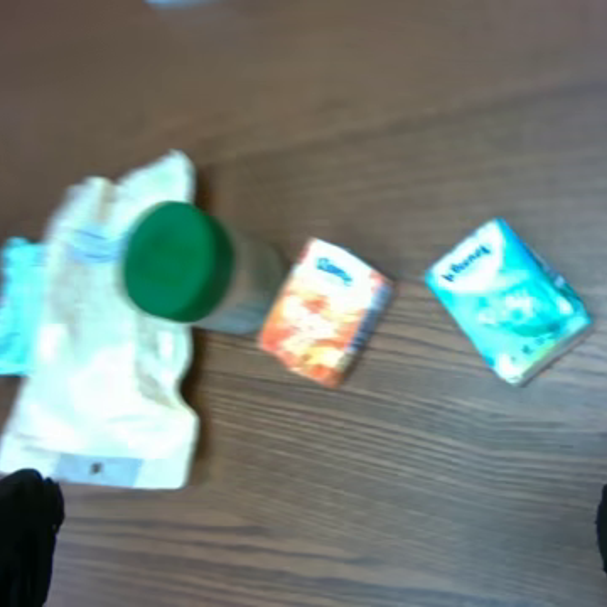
Let me know the depth of the teal packet located at (x=510, y=300). ~27.3 centimetres
Is the robot's tool lined up with the teal packet located at (x=510, y=300), allowing 5 centimetres of error? nope
